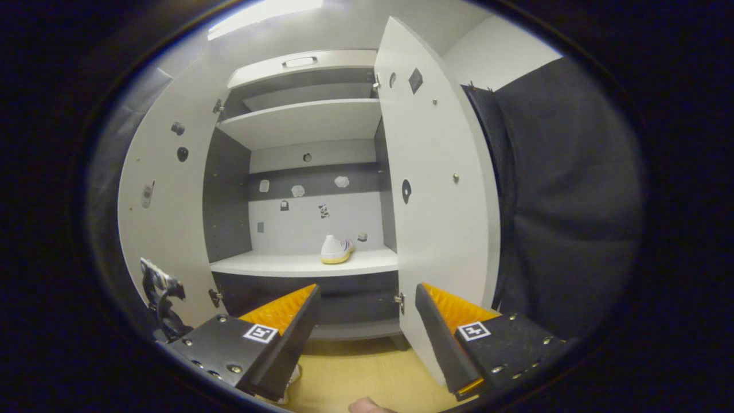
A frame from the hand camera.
**Pick the nearer of pixel (442,228) and pixel (476,152).**
pixel (476,152)

**Pick the nearer of pixel (472,318) and pixel (264,132).**
pixel (472,318)

**Pick the nearer of pixel (440,181) and pixel (245,253).**
pixel (440,181)

**pixel (241,250) further than 30 centimetres from cam**
yes

**Report the point-to-point distance between pixel (476,152) and pixel (245,253). In centimetres, please.**
about 70.7 centimetres

**Estimate, in the real 3D scene, the distance from pixel (442,228) to pixel (440,181). In centimetres, please.**
about 5.8 centimetres

